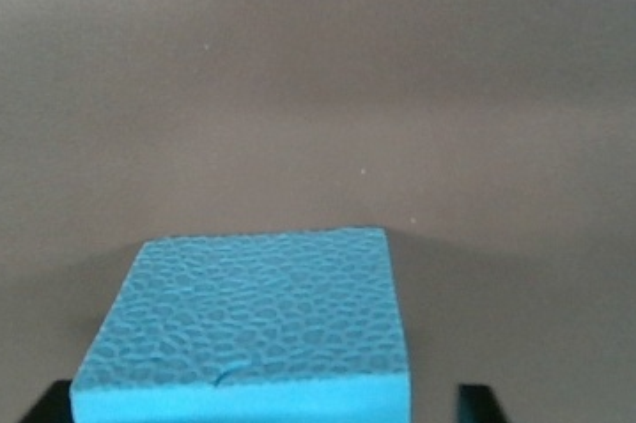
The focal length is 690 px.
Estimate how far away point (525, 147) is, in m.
0.163
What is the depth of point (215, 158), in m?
0.162
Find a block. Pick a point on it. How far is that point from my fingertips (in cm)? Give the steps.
Where the fingertips would meet: pixel (278, 404), depth: about 16.4 cm
Block: pixel (241, 383), depth: about 11.8 cm
Ahead = object depth - fingertip depth = 11.8 - 16.4 = -4.6 cm
Right of the fingertips: about -0.3 cm
Down from the fingertips: about -2.0 cm
Straight-line distance = sqrt(ahead^2 + right^2 + down^2) = sqrt((-4.6)^2 + (-0.3)^2 + (-2.0)^2) = 5.0 cm
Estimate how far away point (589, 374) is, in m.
0.184
